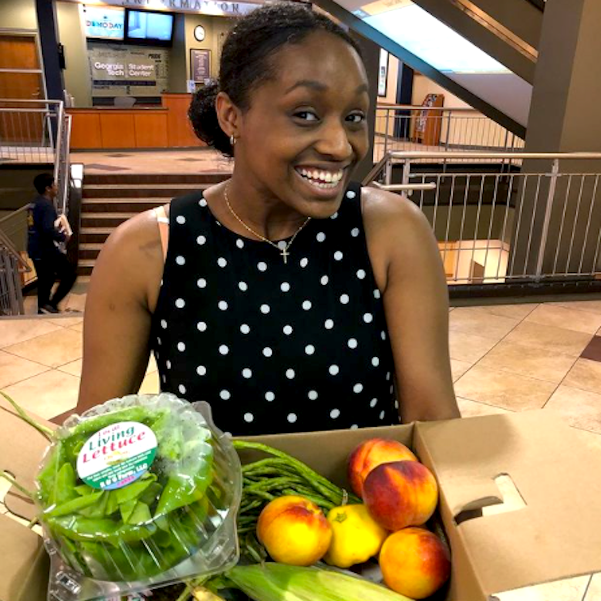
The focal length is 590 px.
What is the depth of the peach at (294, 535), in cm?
62.9
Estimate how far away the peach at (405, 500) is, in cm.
65.5
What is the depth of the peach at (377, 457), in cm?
71.8
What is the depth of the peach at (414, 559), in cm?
62.6
